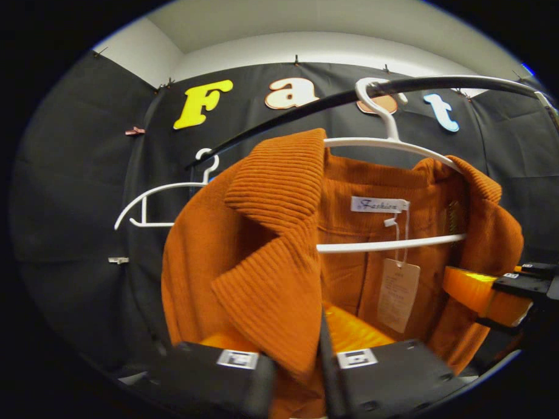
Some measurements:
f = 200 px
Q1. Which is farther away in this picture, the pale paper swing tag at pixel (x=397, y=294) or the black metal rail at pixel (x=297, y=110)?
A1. The black metal rail.

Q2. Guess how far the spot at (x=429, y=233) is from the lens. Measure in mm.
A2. Approx. 160 mm.

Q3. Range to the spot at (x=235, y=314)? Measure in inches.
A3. Approx. 3.1 in.

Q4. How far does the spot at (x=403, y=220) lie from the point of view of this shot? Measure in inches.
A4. Approx. 6.5 in.

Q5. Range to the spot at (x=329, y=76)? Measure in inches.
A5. Approx. 29.7 in.

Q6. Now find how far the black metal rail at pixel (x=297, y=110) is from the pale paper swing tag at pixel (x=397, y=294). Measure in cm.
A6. Approx. 27.6 cm.

